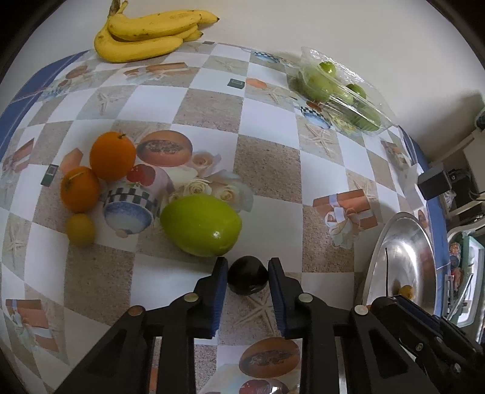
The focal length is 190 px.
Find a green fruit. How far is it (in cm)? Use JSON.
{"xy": [202, 225], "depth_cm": 10.6}
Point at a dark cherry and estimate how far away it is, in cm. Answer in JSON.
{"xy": [248, 274], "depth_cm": 11.4}
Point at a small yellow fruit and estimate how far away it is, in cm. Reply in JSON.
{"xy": [86, 234], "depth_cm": 9.6}
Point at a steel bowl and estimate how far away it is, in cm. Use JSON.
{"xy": [405, 238], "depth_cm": 19.3}
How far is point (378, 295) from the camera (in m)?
0.162
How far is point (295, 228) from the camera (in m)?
0.157
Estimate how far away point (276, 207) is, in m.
0.158
